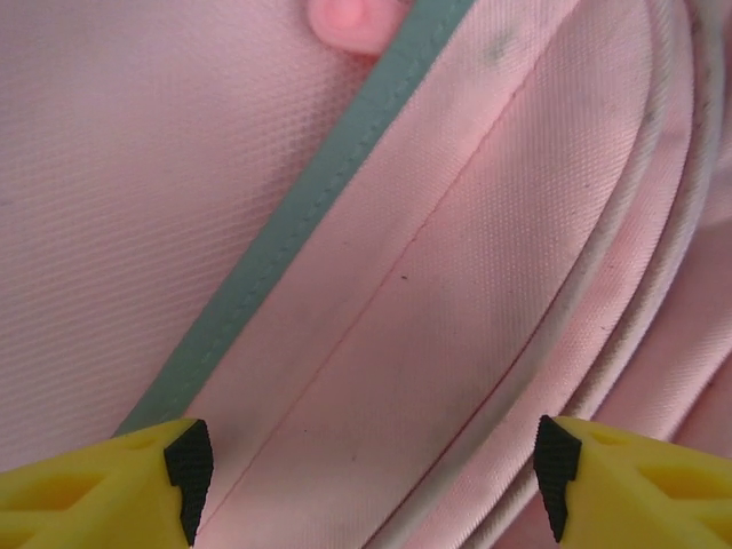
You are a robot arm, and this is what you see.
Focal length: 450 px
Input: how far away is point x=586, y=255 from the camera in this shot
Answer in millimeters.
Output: Approx. 101 millimeters.
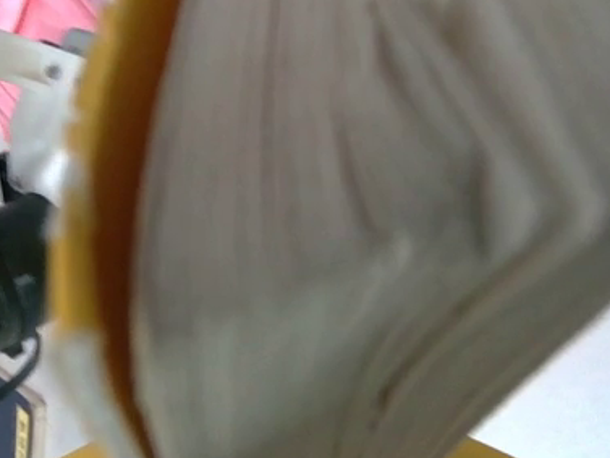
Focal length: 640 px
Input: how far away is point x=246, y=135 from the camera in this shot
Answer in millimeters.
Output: Approx. 56 millimeters.
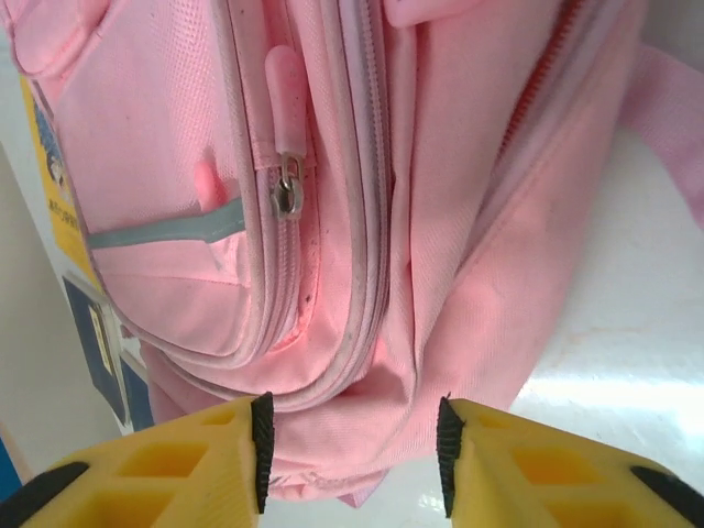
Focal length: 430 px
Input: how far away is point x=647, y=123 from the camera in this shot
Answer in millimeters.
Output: Approx. 126 millimeters.
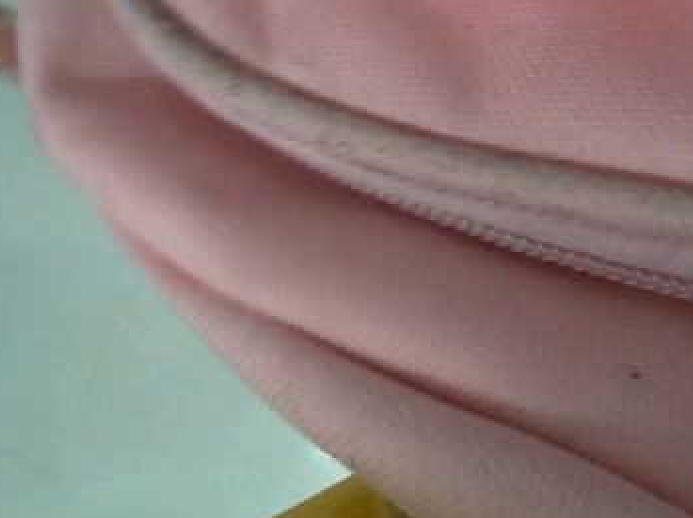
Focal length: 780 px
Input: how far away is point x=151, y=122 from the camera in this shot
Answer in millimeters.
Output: Approx. 91 millimeters.
